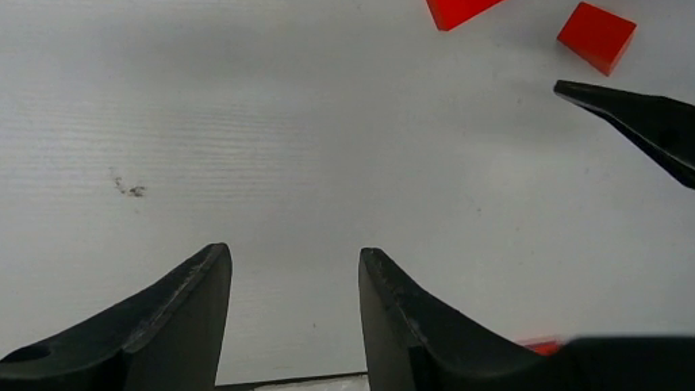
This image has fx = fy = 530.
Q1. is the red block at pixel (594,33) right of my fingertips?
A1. Yes.

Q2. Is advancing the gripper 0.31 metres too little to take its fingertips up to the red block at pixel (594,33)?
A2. No.

